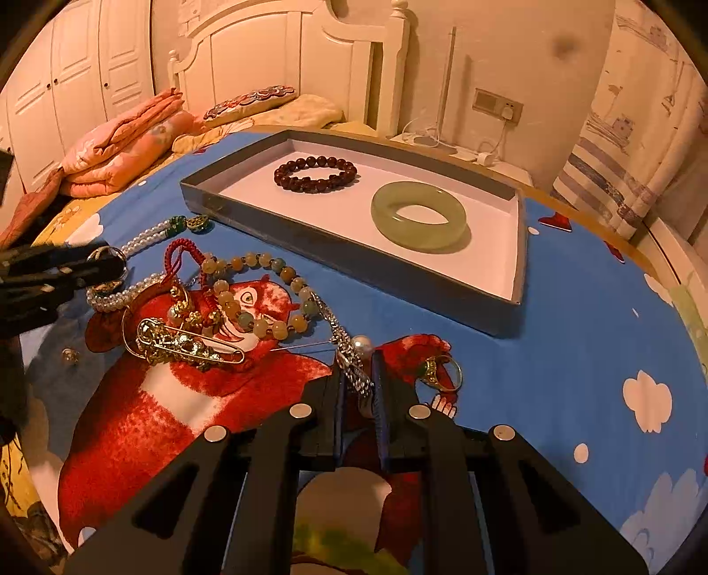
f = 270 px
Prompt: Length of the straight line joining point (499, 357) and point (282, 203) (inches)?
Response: 8.4 in

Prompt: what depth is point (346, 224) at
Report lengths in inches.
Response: 8.4 in

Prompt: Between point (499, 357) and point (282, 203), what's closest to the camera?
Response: point (499, 357)

